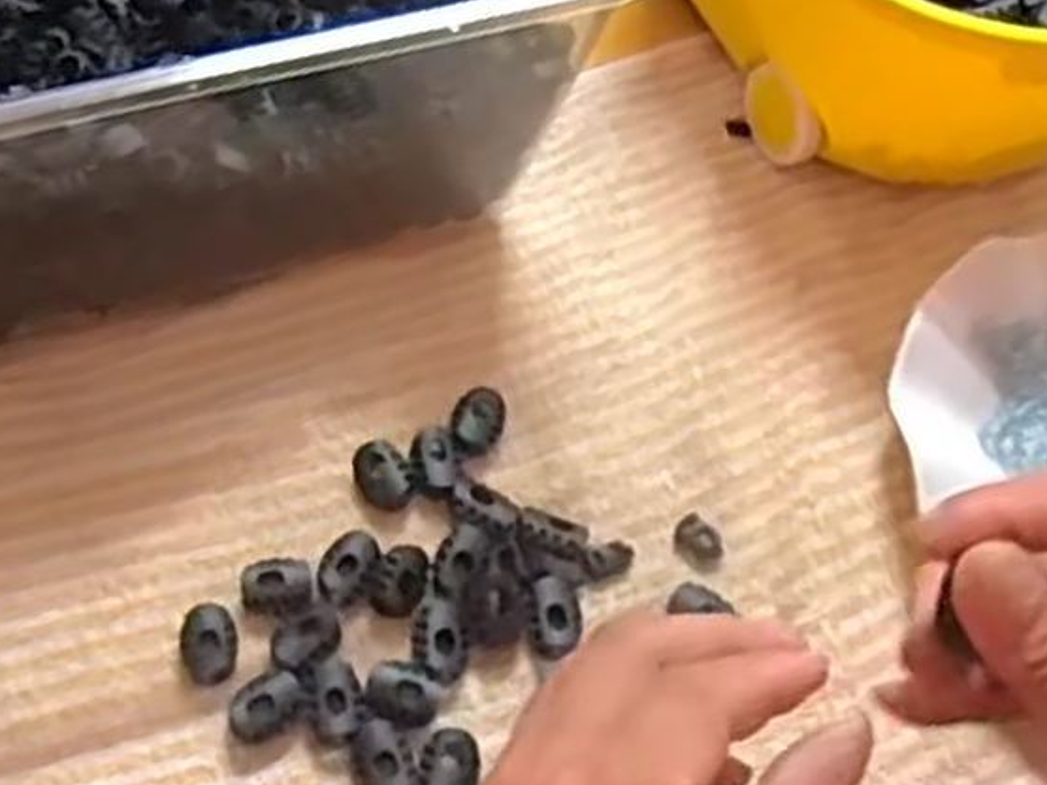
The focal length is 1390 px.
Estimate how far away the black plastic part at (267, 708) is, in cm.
40.2
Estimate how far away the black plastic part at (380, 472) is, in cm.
44.4
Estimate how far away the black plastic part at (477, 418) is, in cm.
46.0
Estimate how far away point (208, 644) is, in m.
0.41
